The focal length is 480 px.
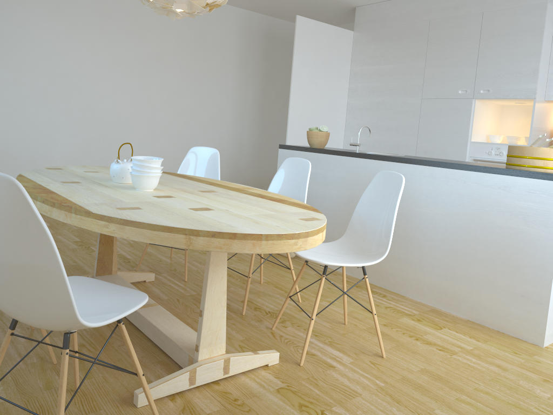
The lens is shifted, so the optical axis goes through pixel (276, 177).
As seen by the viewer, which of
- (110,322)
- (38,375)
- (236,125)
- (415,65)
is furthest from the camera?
(236,125)

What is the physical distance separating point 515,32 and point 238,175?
12.8ft

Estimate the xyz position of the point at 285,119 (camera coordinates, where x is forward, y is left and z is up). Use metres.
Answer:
(7.27, -0.14, 0.88)

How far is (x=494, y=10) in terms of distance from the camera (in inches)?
183

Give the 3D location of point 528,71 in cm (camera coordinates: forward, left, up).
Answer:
(440, -232, 98)

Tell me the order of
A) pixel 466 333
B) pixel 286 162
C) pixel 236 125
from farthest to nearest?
pixel 236 125 → pixel 286 162 → pixel 466 333

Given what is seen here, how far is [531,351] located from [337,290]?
4.00 ft

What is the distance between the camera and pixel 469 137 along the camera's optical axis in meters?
4.87

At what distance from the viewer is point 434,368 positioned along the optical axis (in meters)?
2.27

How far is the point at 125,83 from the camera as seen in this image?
18.6 feet

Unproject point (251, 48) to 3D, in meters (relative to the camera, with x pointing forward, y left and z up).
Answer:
(6.73, 0.35, 1.81)

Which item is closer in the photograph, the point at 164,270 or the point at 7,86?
the point at 164,270

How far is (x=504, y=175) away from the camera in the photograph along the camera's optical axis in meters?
2.78

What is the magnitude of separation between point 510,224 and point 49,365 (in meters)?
2.48

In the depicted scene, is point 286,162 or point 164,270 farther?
point 164,270

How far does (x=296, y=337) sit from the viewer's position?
8.16ft

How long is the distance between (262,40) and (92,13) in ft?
7.80

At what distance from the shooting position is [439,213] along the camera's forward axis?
3.11 m

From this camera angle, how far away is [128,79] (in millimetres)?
5682

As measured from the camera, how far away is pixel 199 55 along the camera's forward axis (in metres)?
6.22

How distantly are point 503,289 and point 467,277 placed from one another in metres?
0.23

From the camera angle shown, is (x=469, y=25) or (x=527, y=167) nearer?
(x=527, y=167)

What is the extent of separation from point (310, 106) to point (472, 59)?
1847 mm
